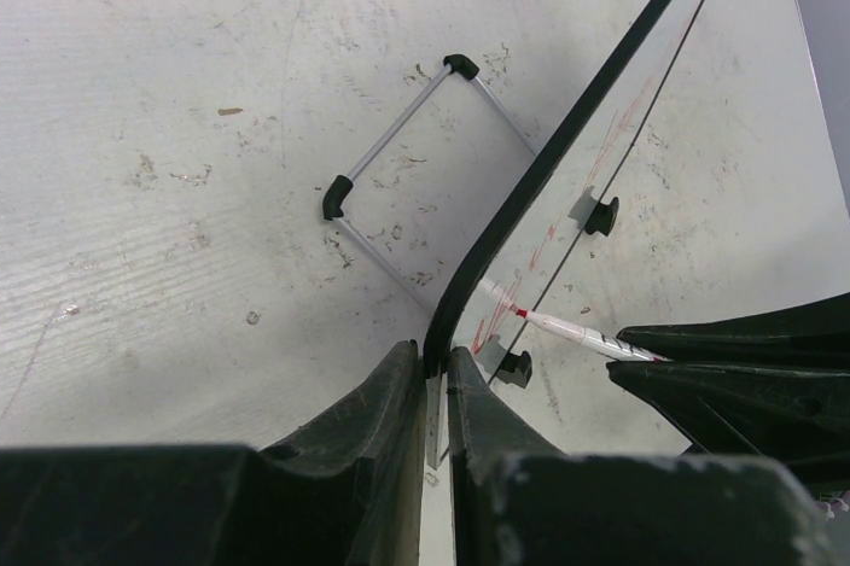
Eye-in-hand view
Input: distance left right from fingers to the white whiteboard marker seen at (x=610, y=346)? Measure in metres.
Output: right 0.080
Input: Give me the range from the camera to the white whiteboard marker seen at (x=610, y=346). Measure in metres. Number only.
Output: 0.249
